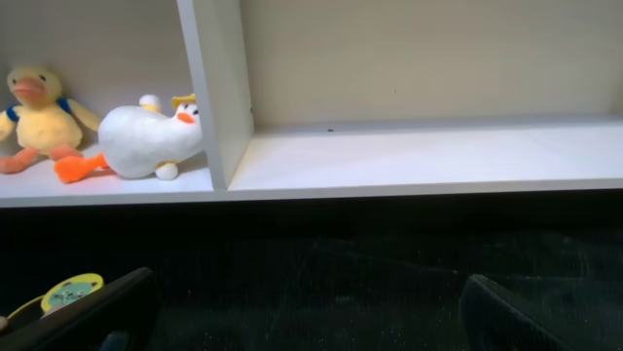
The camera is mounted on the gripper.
The segment joining the yellow plush duck at (39, 116) and the white plush goose at (146, 141) has a length of 0.179 m.
The Euclidean distance from point (218, 325) to point (238, 208) measures 0.184 m.
Of the white plush goose at (146, 141) and the yellow plush duck at (39, 116), the one nearer the lens is the white plush goose.
Point (299, 145) lies at a distance from point (498, 207) of about 0.270 m.
In camera coordinates, point (218, 325) has a depth of 0.283 m.
Between point (126, 296) and point (153, 130), the one that comes first in depth is point (126, 296).
The distance of point (126, 296) from point (377, 240) is about 0.320 m.
